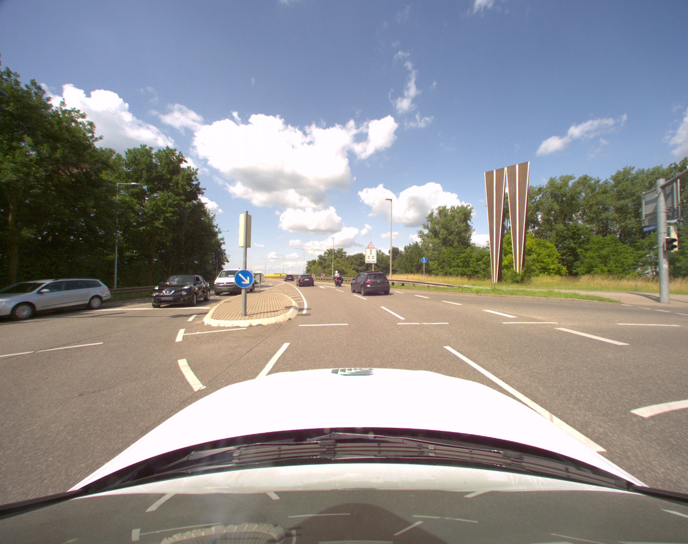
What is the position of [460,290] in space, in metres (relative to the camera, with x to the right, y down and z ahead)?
(6.86, 1.20, 15.74)

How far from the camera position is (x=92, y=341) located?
233 inches

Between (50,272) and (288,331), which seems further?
(50,272)

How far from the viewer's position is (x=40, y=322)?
882cm

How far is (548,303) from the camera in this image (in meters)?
10.9

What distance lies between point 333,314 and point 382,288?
256 inches

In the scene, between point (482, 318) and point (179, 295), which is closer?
point (482, 318)

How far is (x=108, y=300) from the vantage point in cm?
1287

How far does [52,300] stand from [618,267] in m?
65.3

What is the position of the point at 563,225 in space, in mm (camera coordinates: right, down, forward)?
(52751, -10821, 63253)

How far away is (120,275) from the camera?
22.0m

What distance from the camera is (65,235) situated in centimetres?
1792

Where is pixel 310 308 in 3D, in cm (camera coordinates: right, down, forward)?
(-166, 162, 1122)

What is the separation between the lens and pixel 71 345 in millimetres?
5593

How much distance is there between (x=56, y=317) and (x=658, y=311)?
72.9 ft

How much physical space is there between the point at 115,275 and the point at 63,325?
49.0 feet

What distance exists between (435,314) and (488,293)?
7455 millimetres

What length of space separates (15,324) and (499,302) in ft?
59.7

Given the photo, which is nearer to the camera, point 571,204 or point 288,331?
point 288,331

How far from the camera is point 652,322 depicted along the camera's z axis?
726 cm

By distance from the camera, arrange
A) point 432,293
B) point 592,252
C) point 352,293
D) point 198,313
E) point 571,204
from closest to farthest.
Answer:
point 198,313 → point 432,293 → point 352,293 → point 592,252 → point 571,204

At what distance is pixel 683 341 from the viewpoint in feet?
17.2

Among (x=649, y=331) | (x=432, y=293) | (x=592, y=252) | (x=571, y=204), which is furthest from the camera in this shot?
(x=571, y=204)
